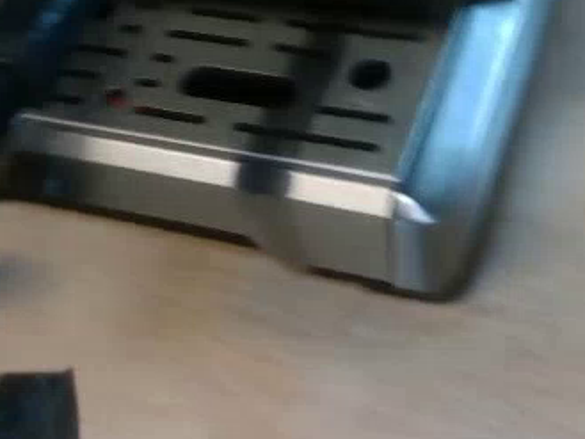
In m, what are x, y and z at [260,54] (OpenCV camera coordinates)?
(-0.014, -0.074, 0.488)

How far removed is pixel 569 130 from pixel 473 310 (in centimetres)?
10.4

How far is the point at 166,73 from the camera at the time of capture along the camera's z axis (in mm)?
493

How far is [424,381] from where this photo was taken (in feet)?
1.426

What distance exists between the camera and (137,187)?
0.479 meters

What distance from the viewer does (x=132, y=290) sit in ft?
1.623

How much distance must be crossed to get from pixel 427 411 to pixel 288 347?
67 mm

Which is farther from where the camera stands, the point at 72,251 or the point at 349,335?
the point at 72,251

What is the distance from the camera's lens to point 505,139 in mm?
466

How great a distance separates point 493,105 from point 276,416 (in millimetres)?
157

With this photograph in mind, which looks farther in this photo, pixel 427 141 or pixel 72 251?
pixel 72 251

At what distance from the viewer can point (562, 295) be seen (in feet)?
1.454

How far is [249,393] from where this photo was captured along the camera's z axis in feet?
1.474

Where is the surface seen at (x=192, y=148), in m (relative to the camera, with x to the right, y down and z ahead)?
(-0.042, -0.030, 0.462)

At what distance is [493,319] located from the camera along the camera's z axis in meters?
0.444

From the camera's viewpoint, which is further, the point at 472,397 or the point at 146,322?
the point at 146,322

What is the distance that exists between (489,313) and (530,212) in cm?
5.4

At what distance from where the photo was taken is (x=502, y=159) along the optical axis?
46.5 cm

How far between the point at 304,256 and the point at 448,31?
0.386ft

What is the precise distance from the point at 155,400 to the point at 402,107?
0.159m

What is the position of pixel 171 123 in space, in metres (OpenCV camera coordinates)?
(-0.052, -0.042, 0.473)
